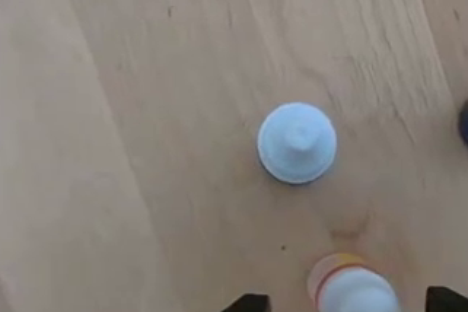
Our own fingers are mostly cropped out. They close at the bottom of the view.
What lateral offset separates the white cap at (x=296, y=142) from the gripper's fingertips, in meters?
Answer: left by 0.012 m
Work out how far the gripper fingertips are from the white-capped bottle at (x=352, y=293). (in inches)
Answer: about 0.4 in
